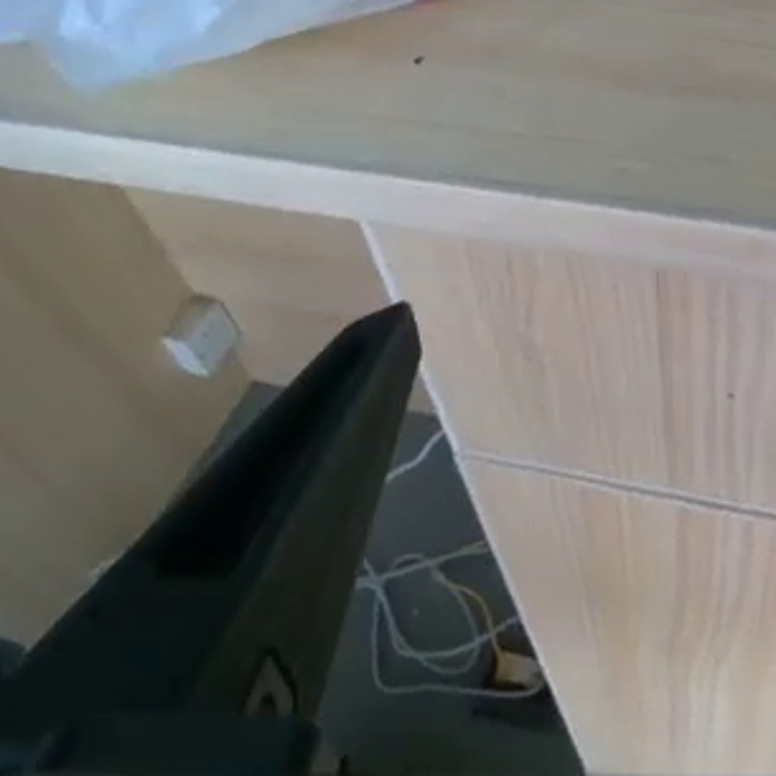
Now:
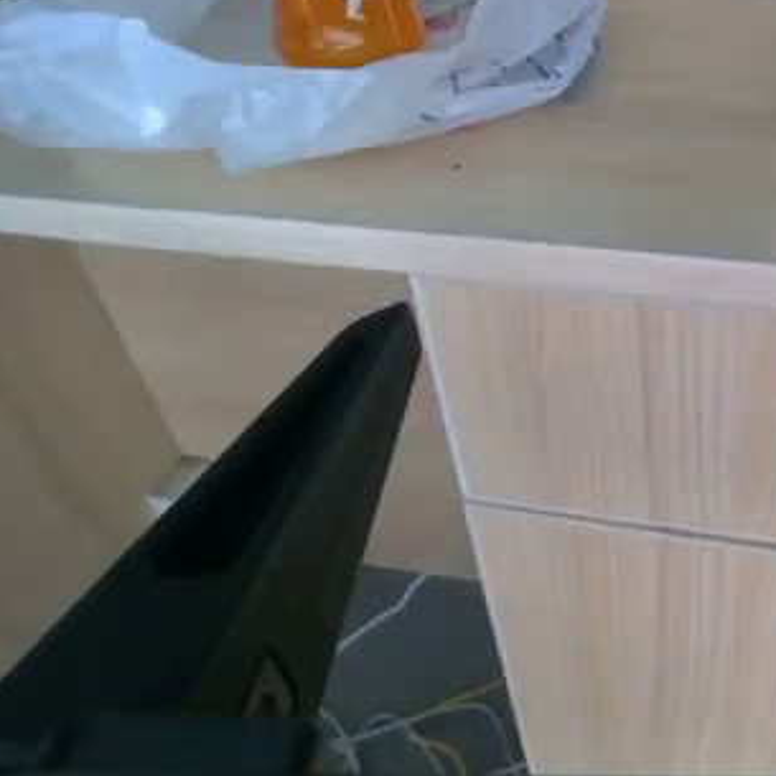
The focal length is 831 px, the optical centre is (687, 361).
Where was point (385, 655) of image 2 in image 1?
[412, 496]
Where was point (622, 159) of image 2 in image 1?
[639, 48]
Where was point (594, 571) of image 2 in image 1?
[606, 528]
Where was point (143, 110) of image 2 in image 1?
out of view
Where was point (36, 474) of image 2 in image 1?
[43, 319]
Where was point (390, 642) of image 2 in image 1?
[416, 483]
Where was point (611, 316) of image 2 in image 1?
[621, 281]
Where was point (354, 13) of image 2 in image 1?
out of view
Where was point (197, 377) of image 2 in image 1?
[196, 219]
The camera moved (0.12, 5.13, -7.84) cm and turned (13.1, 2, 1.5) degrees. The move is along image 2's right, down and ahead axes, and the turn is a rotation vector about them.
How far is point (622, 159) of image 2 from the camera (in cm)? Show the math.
In image 1: (639, 48)
Lens distortion: small
With the camera's turn undone = (639, 48) rotated by (-13.1, -2, -1.5) degrees = (608, 252)
Disparity in y = 252 - 159 = 93 px
Pixels from centre = 252 - 361 = -109 px
Depth = (focal length · move down - pixels from centre · move ahead) / disparity = (831 · 5.13 - (-109) · (-7.84)) / 93 = (4263.03 - 854.56) / 93 = 3408.47 / 93 = 36.7 cm
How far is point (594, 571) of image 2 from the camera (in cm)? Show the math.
In image 1: (606, 528)
Lens distortion: small
With the camera's turn undone = (606, 528) rotated by (-13.1, -2, -1.5) degrees = (576, 743)
Disparity in y = 743 - 571 = 172 px
Pixels from centre = 743 - 361 = 382 px
Depth = (focal length · move down - pixels from centre · move ahead) / disparity = (831 · 5.13 - 382 · (-7.84)) / 172 = (4263.03 - (-2994.88)) / 172 = 7257.91 / 172 = 42.2 cm
